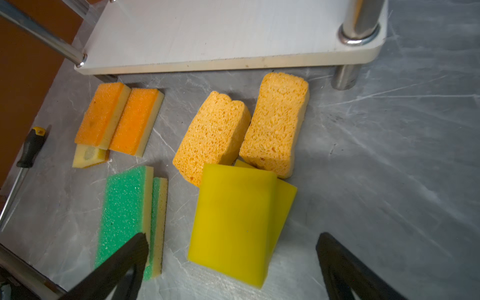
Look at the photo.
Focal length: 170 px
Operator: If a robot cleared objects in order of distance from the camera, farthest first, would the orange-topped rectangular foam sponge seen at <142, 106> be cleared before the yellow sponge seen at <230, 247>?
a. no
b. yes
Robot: b
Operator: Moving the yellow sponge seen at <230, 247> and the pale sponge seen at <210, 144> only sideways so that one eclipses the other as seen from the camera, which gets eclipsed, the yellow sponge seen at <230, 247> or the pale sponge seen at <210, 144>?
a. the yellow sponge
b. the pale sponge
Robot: b
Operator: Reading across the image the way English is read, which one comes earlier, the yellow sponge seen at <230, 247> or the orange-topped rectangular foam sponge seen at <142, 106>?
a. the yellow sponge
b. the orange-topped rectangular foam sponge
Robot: b
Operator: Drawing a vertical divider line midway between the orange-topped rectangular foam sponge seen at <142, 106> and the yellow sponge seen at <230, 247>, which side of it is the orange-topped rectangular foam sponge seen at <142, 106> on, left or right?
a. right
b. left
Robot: b
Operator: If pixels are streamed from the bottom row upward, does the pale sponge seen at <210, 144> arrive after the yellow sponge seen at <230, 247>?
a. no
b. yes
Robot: b
